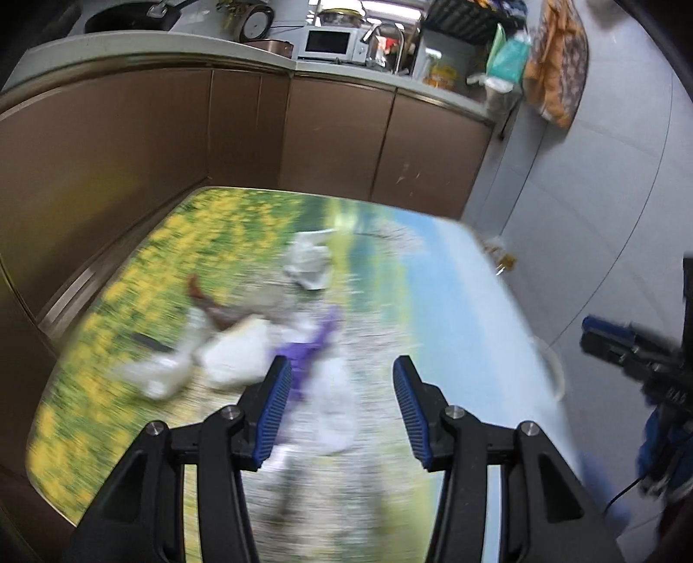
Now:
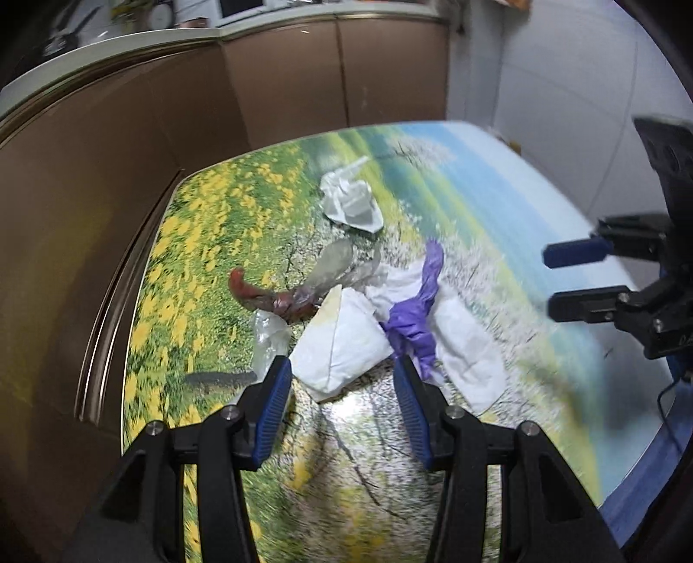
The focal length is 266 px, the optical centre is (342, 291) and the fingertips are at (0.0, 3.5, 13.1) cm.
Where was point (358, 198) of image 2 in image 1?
[309, 259]
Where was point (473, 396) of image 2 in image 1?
[322, 438]
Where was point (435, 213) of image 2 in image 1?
[374, 292]
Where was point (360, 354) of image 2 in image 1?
[250, 366]
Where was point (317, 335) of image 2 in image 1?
[226, 341]
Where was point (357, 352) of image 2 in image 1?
[248, 364]
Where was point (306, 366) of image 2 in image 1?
[211, 359]
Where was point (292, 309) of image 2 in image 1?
[222, 320]
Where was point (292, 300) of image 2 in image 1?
[226, 313]
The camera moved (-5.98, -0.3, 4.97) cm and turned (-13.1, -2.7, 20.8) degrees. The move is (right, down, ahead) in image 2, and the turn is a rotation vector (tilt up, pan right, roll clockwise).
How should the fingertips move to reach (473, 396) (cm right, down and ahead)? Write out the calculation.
In image 1: (322, 438)
Lens distortion: too large to triangulate
Depth by eye ≈ 15.5 cm
Right of the camera ≈ 8.9 cm
Down from the camera ≈ 7.1 cm
From the fingertips = (right, down, depth) − fingertips = (8.9, 7.1, 15.5) − (0.0, 3.5, 13.1) = (8.9, 3.6, 2.4) cm
Between the fingers? no
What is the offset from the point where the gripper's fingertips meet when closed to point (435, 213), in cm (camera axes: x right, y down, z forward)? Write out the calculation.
In image 1: (374, 292)
Lens distortion: too large to triangulate
Depth by eye ≈ 26.1 cm
Right of the camera ≈ 9.8 cm
Down from the camera ≈ -8.3 cm
From the fingertips = (right, down, depth) − fingertips = (9.8, -8.3, 26.1) − (0.0, 3.5, 13.1) = (9.8, -11.8, 13.0) cm
Between the fingers? no
